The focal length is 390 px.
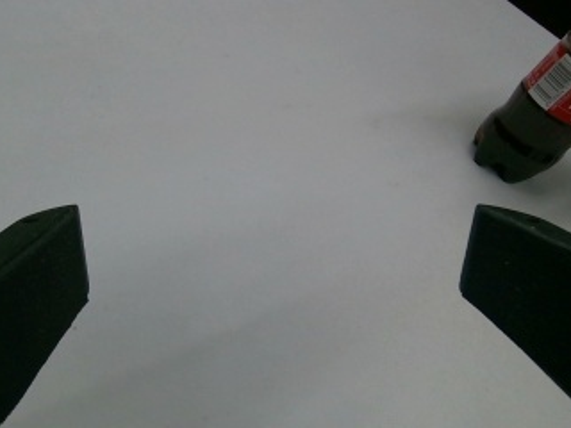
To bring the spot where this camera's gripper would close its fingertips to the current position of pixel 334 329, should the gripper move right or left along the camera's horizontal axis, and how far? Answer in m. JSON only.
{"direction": "right", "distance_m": 0.027}

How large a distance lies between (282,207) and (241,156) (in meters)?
0.047

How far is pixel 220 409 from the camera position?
17.5 cm

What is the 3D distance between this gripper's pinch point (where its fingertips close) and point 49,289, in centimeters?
6.2

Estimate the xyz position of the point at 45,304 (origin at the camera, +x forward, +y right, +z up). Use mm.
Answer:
(71, -47, -18)

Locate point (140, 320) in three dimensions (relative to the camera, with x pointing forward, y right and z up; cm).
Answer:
(18.4, -7.2, -5.2)

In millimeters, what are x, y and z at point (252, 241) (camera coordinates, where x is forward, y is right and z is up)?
(230, -20, -16)

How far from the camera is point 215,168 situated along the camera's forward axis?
25.0 cm

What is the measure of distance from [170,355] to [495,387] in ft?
0.596

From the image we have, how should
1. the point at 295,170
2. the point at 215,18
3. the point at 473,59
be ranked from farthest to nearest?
the point at 473,59 > the point at 215,18 > the point at 295,170

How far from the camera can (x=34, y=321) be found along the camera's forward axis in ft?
0.223

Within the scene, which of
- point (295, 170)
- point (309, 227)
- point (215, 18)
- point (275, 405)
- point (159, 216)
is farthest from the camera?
point (215, 18)

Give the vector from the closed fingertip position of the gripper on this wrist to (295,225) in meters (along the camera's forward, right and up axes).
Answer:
(0.134, 0.007, -0.005)

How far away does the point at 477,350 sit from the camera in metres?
0.239

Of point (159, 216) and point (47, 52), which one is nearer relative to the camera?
point (159, 216)

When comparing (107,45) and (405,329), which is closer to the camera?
(405,329)

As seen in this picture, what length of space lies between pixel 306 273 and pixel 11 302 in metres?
0.179

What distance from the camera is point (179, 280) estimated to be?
20.2 centimetres

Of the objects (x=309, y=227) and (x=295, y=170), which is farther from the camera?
(x=295, y=170)

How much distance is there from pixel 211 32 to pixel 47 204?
0.209m

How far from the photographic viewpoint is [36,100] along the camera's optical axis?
0.235m

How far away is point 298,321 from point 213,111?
0.526 ft

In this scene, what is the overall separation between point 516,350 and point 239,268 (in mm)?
176

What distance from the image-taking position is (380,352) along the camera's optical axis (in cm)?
21.8

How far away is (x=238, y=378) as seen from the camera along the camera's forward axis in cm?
18.5

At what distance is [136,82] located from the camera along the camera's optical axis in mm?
271

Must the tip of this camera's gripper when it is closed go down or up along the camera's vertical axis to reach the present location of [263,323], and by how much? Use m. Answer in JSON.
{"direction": "down", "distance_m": 0.056}
